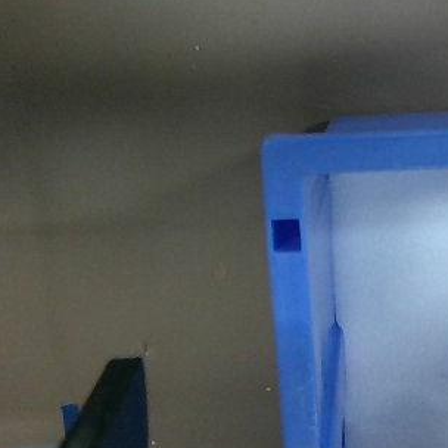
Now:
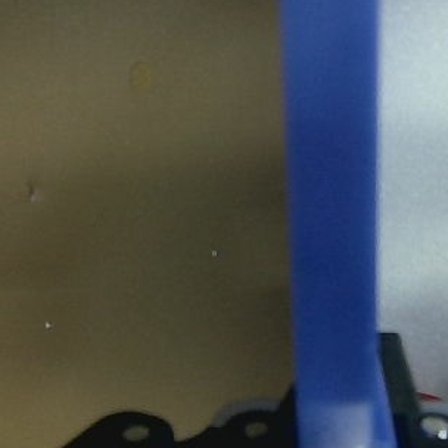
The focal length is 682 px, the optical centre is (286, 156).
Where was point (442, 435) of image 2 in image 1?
on the gripper
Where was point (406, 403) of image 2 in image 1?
on the gripper
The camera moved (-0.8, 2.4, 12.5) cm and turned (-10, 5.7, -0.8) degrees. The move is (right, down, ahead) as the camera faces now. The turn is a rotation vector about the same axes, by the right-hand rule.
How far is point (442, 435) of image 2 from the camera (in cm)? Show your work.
Match in image 1: it moves with the camera, so can't triangulate
Depth ≈ 10.9 cm
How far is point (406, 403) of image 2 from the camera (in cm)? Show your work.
Match in image 1: it moves with the camera, so can't triangulate
Depth ≈ 12.1 cm
